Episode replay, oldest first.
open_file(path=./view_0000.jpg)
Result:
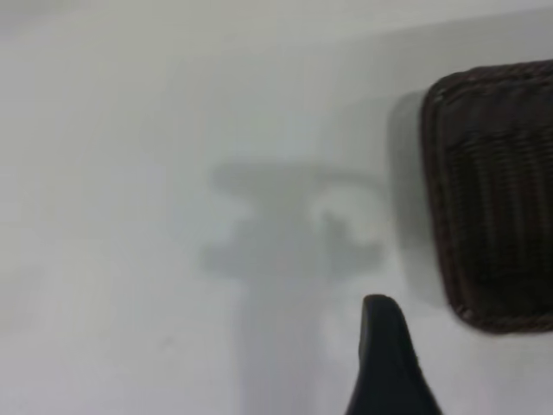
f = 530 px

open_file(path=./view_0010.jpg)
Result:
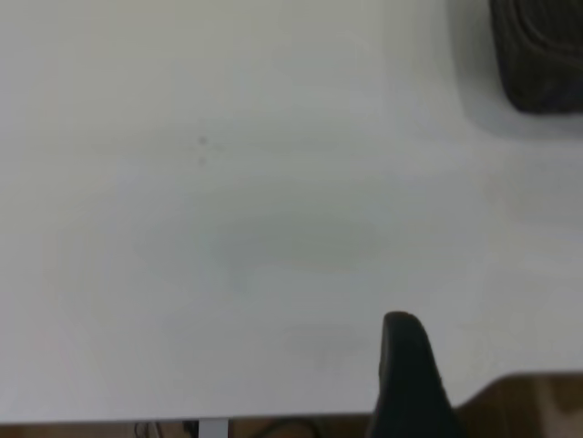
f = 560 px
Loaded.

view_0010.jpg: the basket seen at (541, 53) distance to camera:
43.7 centimetres
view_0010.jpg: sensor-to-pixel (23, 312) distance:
43.5 centimetres
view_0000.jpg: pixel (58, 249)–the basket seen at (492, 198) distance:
40.2 centimetres
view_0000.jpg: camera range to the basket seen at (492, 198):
46.9 centimetres
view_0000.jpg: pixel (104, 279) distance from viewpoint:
50.4 centimetres
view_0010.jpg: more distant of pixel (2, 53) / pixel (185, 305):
pixel (2, 53)
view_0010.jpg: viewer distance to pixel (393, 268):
44.5 centimetres
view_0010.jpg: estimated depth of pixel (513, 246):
45.1 centimetres
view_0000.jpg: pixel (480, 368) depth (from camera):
48.3 centimetres
